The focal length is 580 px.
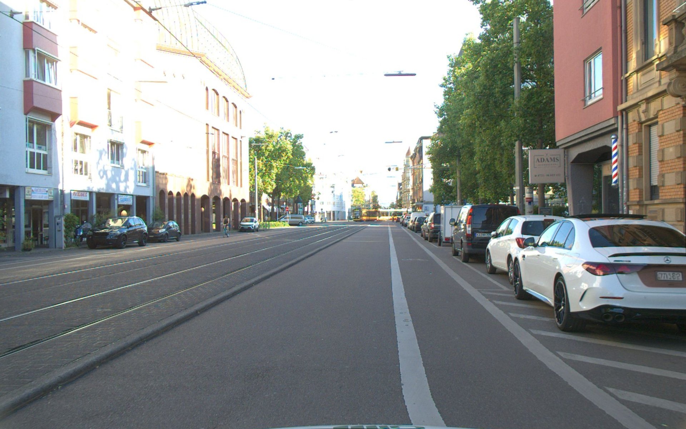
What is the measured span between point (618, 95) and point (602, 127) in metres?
1.39

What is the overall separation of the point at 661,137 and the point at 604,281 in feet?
32.5

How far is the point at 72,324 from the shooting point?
7981 mm

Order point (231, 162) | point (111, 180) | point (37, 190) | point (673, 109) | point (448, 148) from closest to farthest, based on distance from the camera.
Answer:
point (673, 109), point (37, 190), point (111, 180), point (448, 148), point (231, 162)

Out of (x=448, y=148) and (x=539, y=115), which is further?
(x=448, y=148)

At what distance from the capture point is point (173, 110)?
172 ft

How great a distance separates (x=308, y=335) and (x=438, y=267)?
31.9ft

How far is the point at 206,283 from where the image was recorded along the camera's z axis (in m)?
12.8

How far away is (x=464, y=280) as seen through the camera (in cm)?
1333

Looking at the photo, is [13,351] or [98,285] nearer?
[13,351]

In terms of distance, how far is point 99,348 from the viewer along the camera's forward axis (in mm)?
6354

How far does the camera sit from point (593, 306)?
6.98m

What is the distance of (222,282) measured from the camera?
12617mm

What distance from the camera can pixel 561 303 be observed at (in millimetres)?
8057

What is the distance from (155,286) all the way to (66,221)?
2161 centimetres

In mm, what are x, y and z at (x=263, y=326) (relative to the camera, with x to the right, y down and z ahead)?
(-1173, 1517, 7934)

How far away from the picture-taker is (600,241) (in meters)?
7.27

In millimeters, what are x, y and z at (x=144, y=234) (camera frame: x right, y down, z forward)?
(-12585, 1373, 35630)

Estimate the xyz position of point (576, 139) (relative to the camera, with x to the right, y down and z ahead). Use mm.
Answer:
(8264, -2454, 20914)

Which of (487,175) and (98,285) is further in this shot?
(487,175)

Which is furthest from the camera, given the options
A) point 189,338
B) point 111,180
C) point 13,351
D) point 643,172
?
point 111,180

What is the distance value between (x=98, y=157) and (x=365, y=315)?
102 ft

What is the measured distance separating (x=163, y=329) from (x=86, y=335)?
913 millimetres
